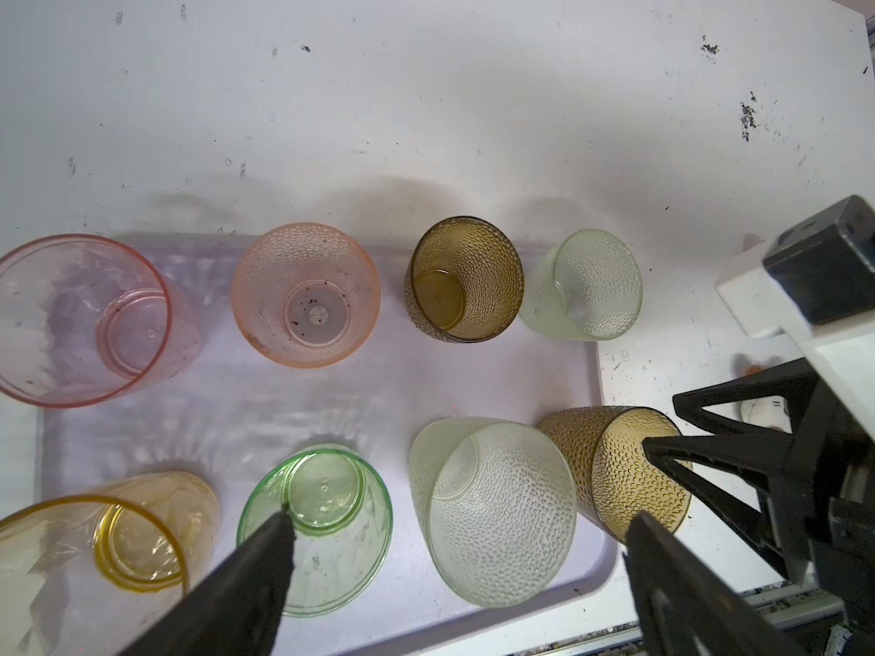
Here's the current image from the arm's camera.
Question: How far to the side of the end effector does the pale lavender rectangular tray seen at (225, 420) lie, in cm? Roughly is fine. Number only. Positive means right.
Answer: -15

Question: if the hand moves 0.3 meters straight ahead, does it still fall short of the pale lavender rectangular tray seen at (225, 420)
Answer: no

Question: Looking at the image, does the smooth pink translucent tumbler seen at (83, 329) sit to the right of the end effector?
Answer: no

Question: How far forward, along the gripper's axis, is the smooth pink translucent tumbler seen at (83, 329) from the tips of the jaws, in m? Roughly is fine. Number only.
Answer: 0.13

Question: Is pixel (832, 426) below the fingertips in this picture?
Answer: no

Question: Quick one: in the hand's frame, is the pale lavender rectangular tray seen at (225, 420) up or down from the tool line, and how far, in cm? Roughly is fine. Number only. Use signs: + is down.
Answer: 8

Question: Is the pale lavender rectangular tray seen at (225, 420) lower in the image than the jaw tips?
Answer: no

